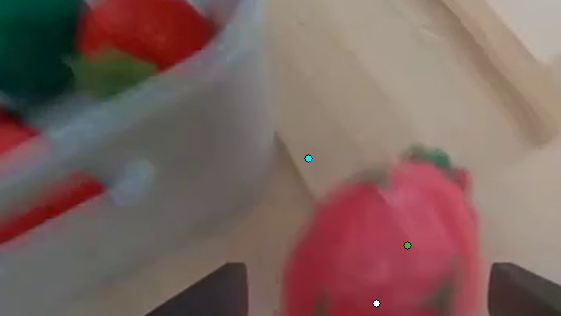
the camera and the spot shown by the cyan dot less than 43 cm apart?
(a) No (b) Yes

(b) Yes

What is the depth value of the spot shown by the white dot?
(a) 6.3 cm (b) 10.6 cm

(b) 10.6 cm

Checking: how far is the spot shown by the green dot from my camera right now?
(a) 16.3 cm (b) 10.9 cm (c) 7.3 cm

(b) 10.9 cm

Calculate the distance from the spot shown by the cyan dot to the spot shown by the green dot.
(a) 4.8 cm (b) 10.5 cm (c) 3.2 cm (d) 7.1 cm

(d) 7.1 cm

